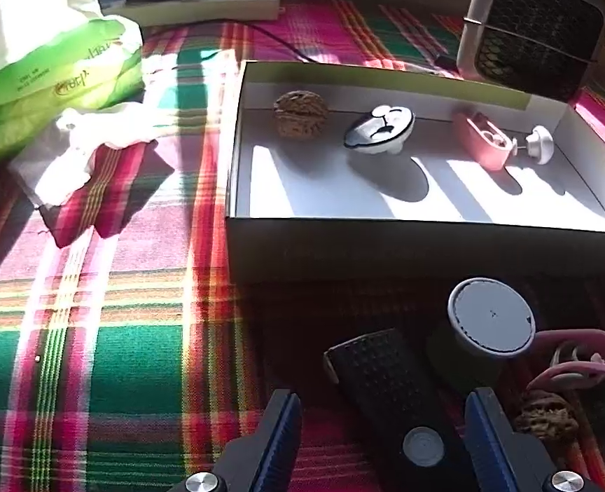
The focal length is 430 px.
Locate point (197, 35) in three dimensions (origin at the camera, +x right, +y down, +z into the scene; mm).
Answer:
(-107, -202, 374)

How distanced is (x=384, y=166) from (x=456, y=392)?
136mm

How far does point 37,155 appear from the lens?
8.56 inches

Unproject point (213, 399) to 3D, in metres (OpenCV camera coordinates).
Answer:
(-0.033, 0.053, 0.144)

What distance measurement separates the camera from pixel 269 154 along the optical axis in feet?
0.780

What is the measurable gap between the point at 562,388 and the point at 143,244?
0.191 metres

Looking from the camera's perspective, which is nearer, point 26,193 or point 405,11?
point 26,193

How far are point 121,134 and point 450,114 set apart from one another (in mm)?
215

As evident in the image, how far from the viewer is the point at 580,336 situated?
0.497ft

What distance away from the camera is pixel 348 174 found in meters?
0.232

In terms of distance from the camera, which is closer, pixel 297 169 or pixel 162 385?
pixel 162 385

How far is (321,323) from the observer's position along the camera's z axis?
0.552 ft

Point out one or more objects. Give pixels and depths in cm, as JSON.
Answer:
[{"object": "tabletop", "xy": [103, 345], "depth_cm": 15.4}, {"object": "black ribbed remote-like bar", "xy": [397, 408], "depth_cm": 12.3}, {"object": "shallow white cardboard box", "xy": [446, 247], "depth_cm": 16.6}]

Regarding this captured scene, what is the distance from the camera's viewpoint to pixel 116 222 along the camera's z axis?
199mm

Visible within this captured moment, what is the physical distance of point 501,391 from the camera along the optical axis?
15.1cm

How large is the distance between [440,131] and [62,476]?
0.284 metres

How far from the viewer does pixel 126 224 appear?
19.8cm
